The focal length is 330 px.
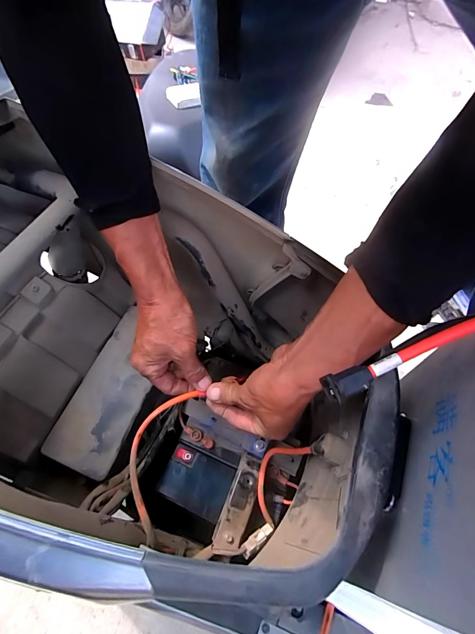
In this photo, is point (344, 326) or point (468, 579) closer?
point (468, 579)

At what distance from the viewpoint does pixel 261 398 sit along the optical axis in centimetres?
32.8

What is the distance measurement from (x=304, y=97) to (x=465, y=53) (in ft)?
6.301

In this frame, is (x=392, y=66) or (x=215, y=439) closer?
(x=215, y=439)

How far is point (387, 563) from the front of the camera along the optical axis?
0.923 feet

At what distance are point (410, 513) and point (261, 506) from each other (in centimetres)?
20.5

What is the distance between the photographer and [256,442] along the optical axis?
0.471 meters

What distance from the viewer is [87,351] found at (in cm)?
46.9

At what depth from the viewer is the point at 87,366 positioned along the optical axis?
46.8 cm

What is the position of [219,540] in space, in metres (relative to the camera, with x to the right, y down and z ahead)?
(-0.022, 0.271, 0.407)

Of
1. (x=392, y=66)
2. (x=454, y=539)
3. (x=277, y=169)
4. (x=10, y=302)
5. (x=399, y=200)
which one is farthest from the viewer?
(x=392, y=66)

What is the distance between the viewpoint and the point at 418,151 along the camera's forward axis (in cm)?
172.6

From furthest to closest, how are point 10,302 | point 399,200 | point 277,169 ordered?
point 277,169
point 10,302
point 399,200

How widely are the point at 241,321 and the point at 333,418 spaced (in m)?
0.185

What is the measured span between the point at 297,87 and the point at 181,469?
56.1cm

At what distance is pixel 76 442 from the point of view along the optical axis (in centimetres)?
42.4

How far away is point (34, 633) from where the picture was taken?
62.2cm

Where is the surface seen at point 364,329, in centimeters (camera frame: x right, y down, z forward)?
(10.3, 1.0, 27.2)

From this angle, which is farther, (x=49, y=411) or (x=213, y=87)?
(x=213, y=87)

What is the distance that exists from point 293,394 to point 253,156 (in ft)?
1.388

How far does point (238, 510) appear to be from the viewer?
42.2 cm

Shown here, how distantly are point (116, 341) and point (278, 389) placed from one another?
0.282 m

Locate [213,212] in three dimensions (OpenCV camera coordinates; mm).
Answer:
(-28, -124, 399)
